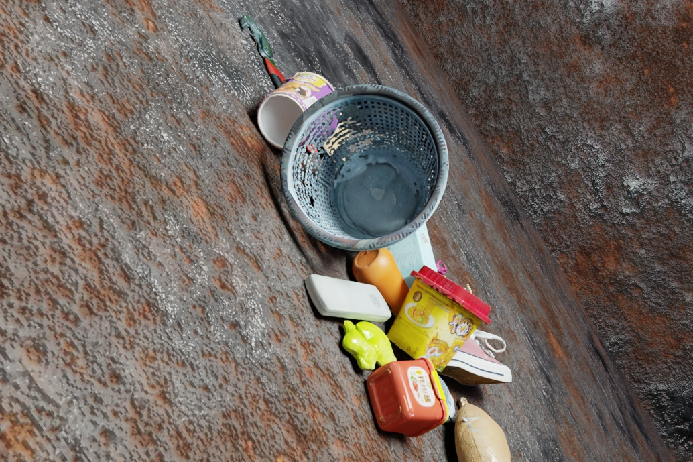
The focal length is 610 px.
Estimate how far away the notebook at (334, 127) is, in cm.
111.7
